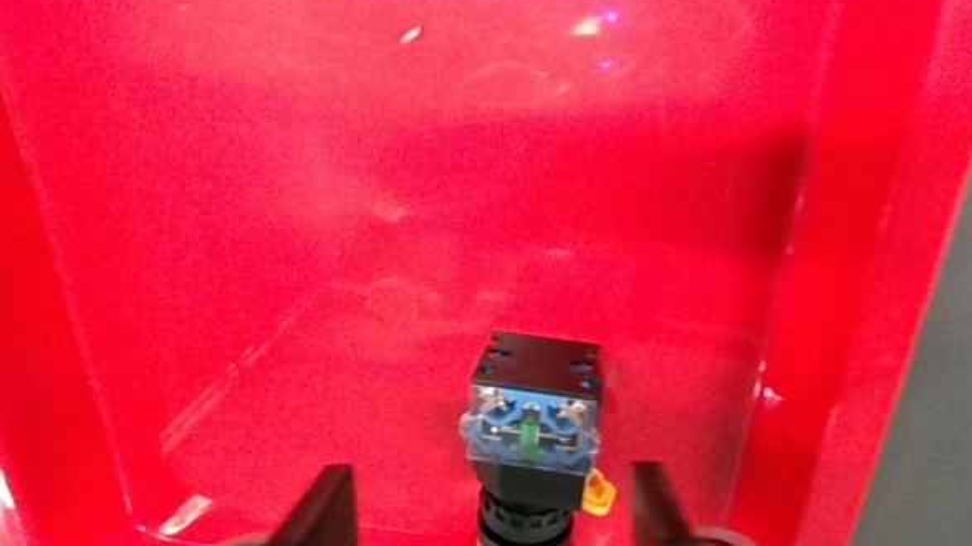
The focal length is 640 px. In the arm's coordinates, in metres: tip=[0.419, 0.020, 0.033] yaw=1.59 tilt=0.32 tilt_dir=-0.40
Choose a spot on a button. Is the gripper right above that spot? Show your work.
Button: pixel (534, 442)
Going straight down, the gripper lands at: (498, 504)
Gap right in the image ~ 0.010 m
Gap up in the image ~ 0.020 m
Image right, in the arm's axes = (cos(yaw), sin(yaw)) = (cos(1.59), sin(1.59)) = (-0.019, 1.000)
Image up, in the arm's axes = (-sin(yaw), cos(yaw)) = (-1.000, -0.019)
Move = gap right * image right + gap up * image up = 0.010 * (-0.019, 1.000) + 0.020 * (-1.000, -0.019) = (-0.020, 0.010) m
Goal = tip + move = (0.419, 0.020) + (-0.020, 0.010) = (0.399, 0.030) m
Distance to move = sqrt((-0.020)**2 + 0.010**2) = 0.022 m
Lined up (within 0.02 m)? 0.022 >= 0.02, so no
